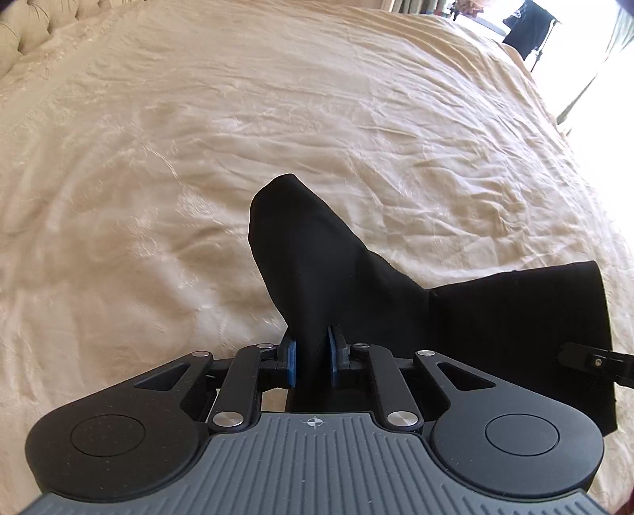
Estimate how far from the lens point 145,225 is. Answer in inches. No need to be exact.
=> 11 inches
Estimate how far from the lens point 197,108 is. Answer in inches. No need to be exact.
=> 15 inches
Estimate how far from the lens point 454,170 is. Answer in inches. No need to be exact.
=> 16 inches
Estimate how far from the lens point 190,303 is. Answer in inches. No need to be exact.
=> 10 inches
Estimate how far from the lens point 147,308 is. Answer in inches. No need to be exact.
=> 9 inches
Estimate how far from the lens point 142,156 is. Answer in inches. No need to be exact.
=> 13 inches
